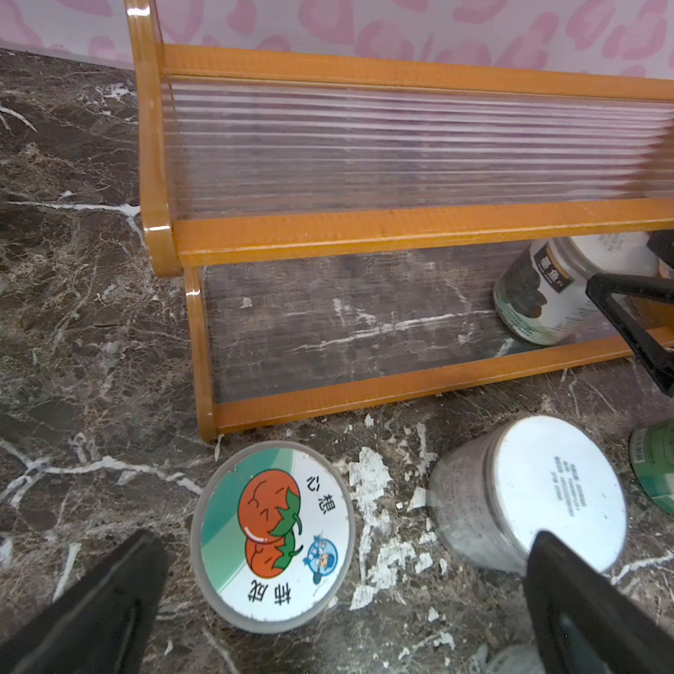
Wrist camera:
To line the gripper up with the tomato-sticker jar @ (273, 523), it needs to move 0.035 metres to the left.
Ignoring sideways offset, the tomato-sticker jar @ (273, 523) is ahead of the fingertips along the approach axis by 0.069 metres.
The white-lidded container @ (528, 481) is located 0.163 metres from the end effector's fingertips.
